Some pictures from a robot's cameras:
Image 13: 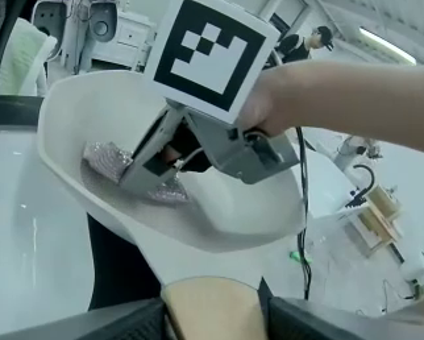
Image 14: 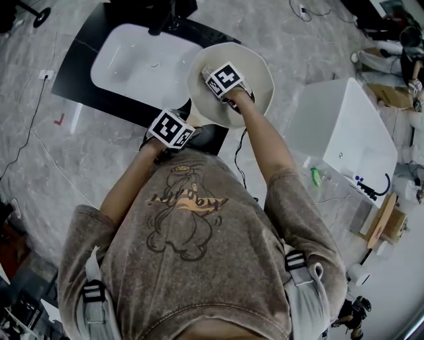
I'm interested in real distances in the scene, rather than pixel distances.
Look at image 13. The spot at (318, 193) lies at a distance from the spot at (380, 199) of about 270.6 cm.
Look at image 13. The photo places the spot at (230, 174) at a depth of 19.1 cm.
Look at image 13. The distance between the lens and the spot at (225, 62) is 11.0 cm.
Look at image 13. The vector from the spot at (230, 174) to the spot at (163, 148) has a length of 6.7 cm.
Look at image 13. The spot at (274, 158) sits 18.3 cm from the camera.
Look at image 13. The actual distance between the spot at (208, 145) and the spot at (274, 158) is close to 7.4 cm.
